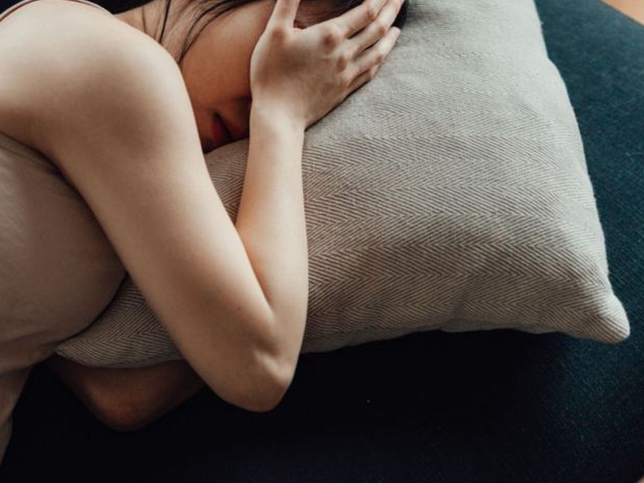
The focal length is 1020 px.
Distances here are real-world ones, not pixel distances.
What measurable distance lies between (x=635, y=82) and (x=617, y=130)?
3.3 inches

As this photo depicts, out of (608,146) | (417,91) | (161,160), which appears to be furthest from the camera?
(608,146)

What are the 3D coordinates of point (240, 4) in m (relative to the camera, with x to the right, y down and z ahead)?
(-0.08, -0.22, 0.94)

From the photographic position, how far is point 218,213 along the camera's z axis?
85 centimetres

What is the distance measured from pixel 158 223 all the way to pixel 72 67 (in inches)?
5.6

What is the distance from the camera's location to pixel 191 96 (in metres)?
0.95

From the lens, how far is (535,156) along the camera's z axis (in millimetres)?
989

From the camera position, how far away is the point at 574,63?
51.5 inches

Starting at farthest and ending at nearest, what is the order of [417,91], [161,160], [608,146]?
[608,146], [417,91], [161,160]

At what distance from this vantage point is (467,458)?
1.04 metres

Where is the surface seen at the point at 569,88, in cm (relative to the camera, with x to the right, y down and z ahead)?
(30, -18, 129)

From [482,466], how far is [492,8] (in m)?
0.48

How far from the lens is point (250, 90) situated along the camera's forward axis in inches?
37.4

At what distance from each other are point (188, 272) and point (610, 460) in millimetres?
532

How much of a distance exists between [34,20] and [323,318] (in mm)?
372

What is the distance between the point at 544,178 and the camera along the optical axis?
98cm

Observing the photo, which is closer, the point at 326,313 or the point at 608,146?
the point at 326,313

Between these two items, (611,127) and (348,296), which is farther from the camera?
(611,127)

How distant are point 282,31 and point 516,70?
0.26 m

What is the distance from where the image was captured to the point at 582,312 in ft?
3.21

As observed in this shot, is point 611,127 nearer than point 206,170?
No

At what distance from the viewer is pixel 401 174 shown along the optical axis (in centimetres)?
94

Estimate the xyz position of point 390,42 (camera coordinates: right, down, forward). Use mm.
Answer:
(66, -197, 1037)
